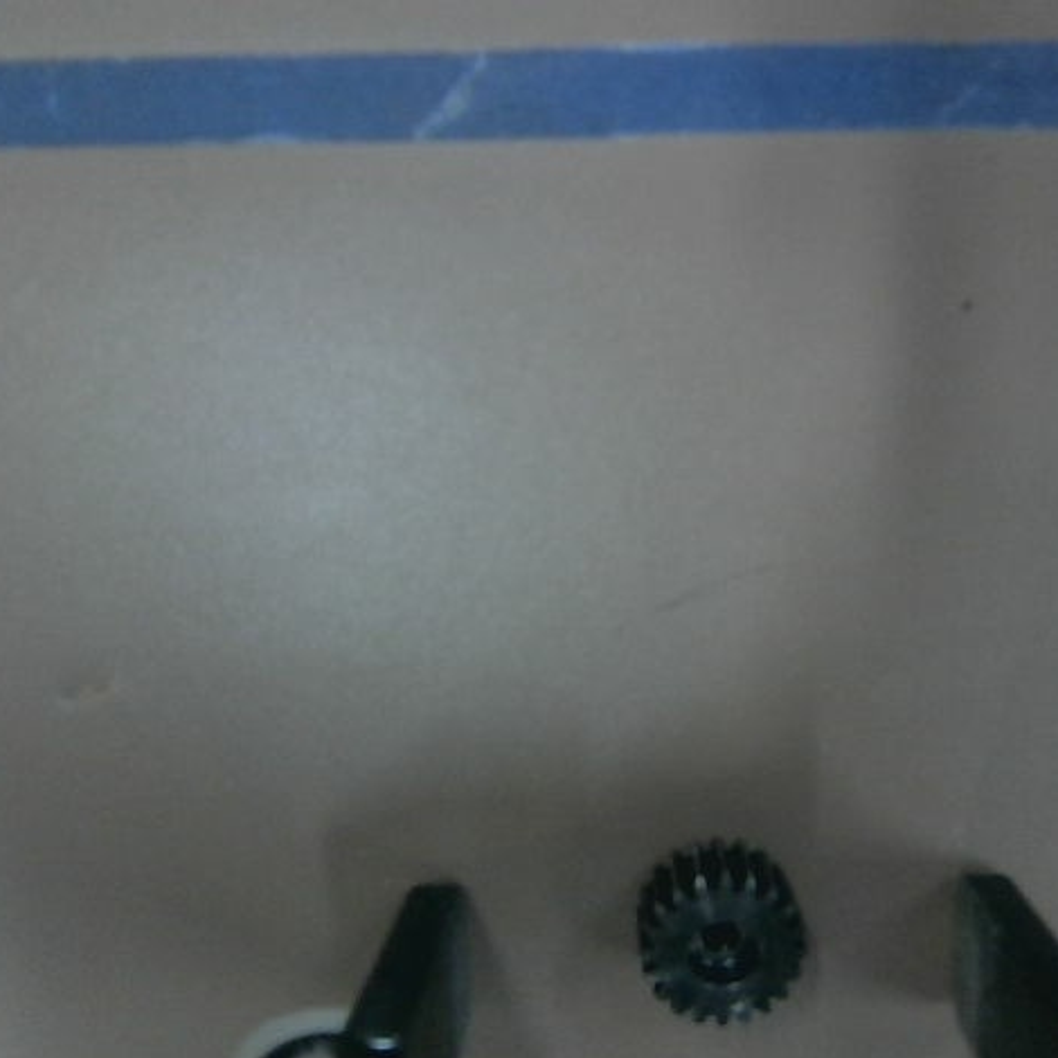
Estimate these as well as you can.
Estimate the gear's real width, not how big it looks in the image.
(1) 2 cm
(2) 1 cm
1
